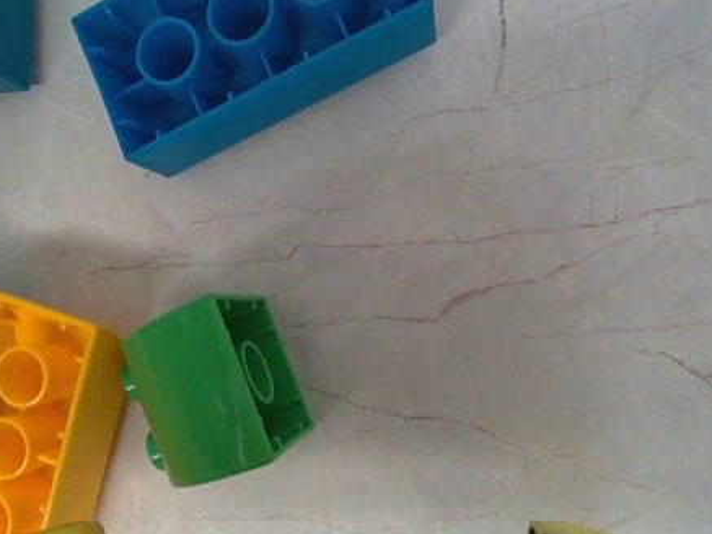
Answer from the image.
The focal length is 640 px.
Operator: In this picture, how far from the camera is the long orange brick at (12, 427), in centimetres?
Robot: 12.8 cm.
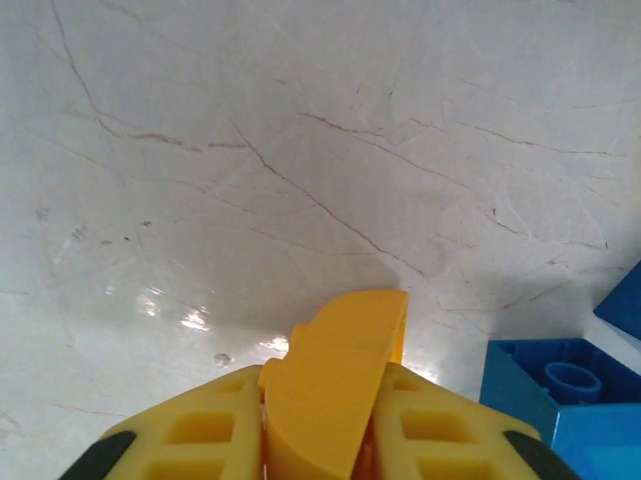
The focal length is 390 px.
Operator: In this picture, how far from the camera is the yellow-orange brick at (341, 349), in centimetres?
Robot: 8.3 cm.
